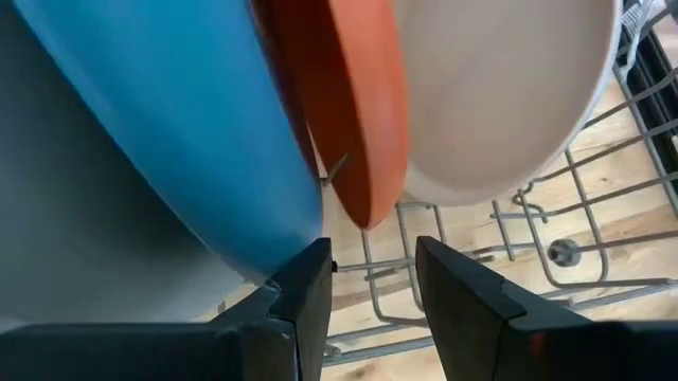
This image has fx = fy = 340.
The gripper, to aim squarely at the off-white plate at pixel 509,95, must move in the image up.
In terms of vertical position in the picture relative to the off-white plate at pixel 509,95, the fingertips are further down.
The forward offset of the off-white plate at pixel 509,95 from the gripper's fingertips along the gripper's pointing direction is 11.9 centimetres.
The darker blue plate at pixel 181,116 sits 6.8 centimetres from the gripper's fingertips.
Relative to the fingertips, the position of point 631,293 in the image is lower.
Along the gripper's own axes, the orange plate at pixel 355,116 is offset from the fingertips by 0.6 centimetres left, 4.0 centimetres up and 2.1 centimetres forward.
